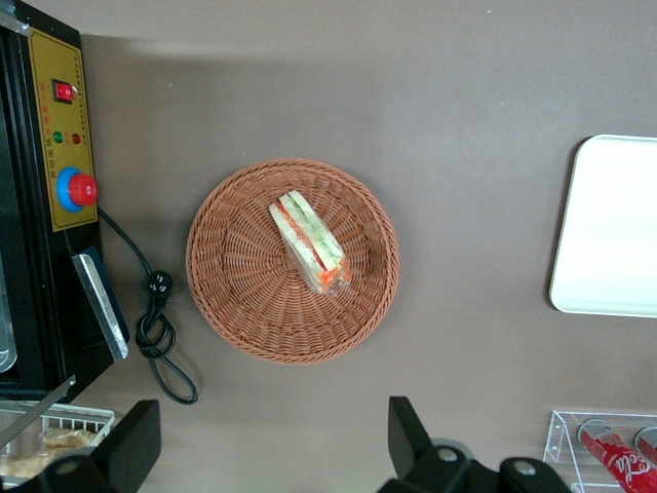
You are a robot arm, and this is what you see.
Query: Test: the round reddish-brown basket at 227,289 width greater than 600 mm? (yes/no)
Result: no
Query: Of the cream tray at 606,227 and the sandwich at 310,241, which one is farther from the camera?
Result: the cream tray
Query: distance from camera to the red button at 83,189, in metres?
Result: 0.526 m
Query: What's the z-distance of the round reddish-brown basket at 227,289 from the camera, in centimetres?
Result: 59.4 cm
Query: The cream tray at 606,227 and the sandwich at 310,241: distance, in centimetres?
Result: 44.6 cm
